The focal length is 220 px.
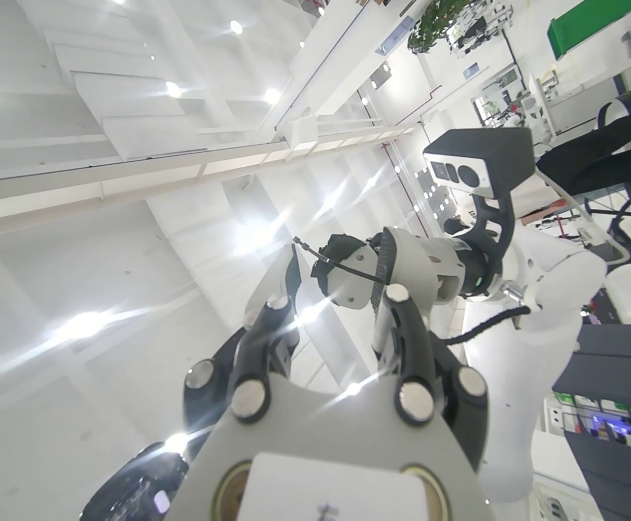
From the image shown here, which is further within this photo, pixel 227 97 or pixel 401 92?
pixel 401 92

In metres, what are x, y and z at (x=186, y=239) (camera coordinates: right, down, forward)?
(-2.810, -0.089, 4.146)

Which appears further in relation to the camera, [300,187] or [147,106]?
[300,187]

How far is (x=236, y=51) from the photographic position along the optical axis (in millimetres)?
4221

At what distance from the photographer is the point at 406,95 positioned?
20.220ft

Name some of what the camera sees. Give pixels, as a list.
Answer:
- zip tie (351,270)

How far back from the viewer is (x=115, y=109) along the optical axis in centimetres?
284.9

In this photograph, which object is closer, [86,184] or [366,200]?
[86,184]

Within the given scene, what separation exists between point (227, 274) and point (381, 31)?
5.44 m

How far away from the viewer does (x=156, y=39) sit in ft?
10.30

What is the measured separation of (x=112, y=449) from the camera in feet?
10.69

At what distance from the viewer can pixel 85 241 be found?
10.675 ft

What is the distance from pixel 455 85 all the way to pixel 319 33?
11.714ft

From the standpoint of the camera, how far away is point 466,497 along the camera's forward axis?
0.148 feet

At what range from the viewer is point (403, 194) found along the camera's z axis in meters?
6.82

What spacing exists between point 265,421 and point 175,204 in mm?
5007

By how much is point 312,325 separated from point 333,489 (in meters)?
4.85

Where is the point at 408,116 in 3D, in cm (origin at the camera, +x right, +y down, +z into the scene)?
(222.2, -378.8, 653.1)
